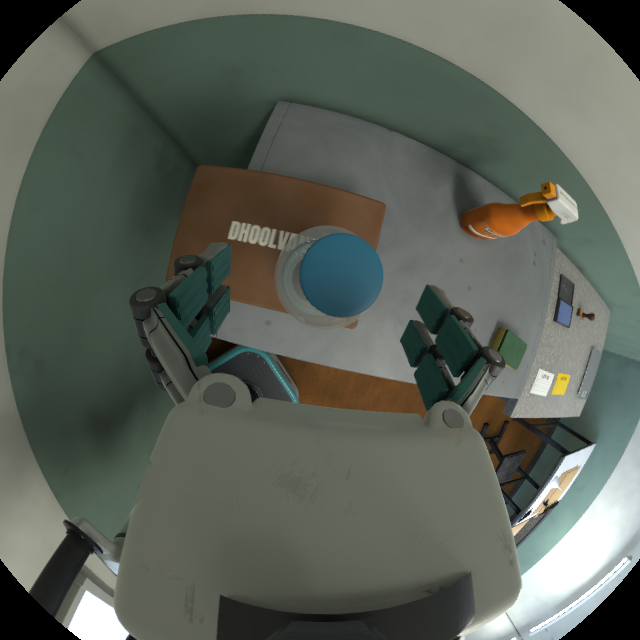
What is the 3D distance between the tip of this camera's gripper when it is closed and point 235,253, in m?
0.177

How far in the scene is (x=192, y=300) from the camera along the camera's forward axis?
0.301ft

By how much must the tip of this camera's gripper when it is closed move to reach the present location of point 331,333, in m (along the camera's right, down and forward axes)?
(0.015, 0.036, 0.237)

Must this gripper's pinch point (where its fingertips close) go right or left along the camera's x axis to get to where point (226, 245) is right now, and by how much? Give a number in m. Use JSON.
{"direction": "left", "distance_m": 0.056}

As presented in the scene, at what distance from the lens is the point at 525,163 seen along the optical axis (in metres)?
0.250

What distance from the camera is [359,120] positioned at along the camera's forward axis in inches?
12.92

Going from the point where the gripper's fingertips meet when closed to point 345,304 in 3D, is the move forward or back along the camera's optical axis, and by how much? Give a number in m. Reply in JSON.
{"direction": "back", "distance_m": 0.043}

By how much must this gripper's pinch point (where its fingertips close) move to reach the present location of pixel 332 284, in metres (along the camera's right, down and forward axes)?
(0.002, -0.001, -0.045)

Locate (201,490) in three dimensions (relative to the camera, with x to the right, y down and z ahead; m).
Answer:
(-0.020, 0.029, 0.031)

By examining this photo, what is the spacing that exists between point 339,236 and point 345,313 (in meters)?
0.034

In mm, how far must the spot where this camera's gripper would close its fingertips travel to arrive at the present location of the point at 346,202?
184

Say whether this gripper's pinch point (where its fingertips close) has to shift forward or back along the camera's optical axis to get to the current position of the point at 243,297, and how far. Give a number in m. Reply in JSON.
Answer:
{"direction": "forward", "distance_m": 0.134}

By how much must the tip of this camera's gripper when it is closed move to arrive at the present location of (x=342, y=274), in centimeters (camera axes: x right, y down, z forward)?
(0.6, -0.5, -4.5)

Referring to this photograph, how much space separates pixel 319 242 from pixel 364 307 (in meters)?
0.035

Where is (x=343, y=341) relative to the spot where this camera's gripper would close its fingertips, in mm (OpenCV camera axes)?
(35, 50, 241)

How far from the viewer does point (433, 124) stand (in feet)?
0.916

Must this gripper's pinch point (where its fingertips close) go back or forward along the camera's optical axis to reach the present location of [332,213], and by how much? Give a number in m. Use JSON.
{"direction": "forward", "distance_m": 0.127}

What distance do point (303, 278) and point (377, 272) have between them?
0.033 metres

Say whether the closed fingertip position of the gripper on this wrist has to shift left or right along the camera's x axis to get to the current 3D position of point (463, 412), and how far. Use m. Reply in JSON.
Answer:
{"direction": "right", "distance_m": 0.039}

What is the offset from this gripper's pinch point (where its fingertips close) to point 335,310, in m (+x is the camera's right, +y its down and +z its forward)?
(0.003, 0.011, -0.043)
